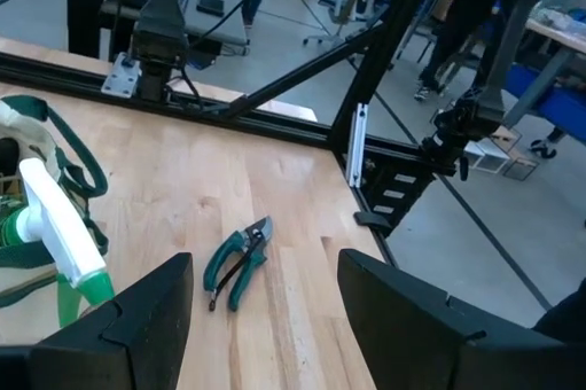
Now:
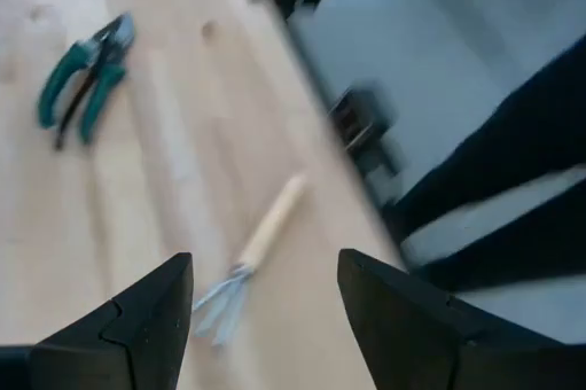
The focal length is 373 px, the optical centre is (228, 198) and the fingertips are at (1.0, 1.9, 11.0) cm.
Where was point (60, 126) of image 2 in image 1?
[216, 291]
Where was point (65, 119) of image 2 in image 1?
[220, 287]
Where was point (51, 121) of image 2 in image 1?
[211, 286]
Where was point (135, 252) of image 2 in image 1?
out of view
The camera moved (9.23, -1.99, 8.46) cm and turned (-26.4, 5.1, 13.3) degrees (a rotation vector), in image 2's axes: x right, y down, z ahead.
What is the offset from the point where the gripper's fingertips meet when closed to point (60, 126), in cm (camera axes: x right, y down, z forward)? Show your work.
In image 1: (216, 291)
Lens distortion: small
Without the rotation = (216, 291) rotated by (26.4, -5.1, -13.3) degrees = (184, 122)
Shift in x = 184 - 60 = 124 px
Pixels from centre = 184 - 228 = -44 px
Depth = (focal length × move right - pixels from centre × move ahead) / shift = (373 × 9.23 - (-44) × 8.46) / 124 = (3442.79 - (-372.24)) / 124 = 3815.03 / 124 = 30.8 cm
Right of the camera ≈ -14.0 cm
Down from the camera ≈ -6.0 cm
Offset = (right, down, depth) - fingertips = (-14.0, -6.0, 30.8) - (1.0, 1.9, 11.0) = (-15.0, -7.9, 19.8) cm
Between the fingers? no
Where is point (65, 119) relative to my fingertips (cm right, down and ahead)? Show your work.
In image 1: (220, 287)
Lens distortion: small
Without the rotation = (220, 287) rotated by (26.4, -5.1, -13.3) degrees = (187, 117)
Shift in x = 187 - 65 = 122 px
Pixels from centre = 187 - 228 = -41 px
Depth = (focal length × move right - pixels from centre × move ahead) / shift = (373 × 9.23 - (-41) × 8.46) / 122 = (3442.79 - (-346.86)) / 122 = 3789.65 / 122 = 31.1 cm
Right of the camera = (x - centre x) × depth / focal length = (65 - 228) × 31.1 / 373 = -13.6 cm
Down from the camera = (y - centre y) × depth / focal length = (119 - 198) × 31.1 / 373 = -6.6 cm
Offset = (right, down, depth) - fingertips = (-13.6, -6.6, 31.1) - (1.0, 1.9, 11.0) = (-14.6, -8.5, 20.1) cm
Between the fingers? no
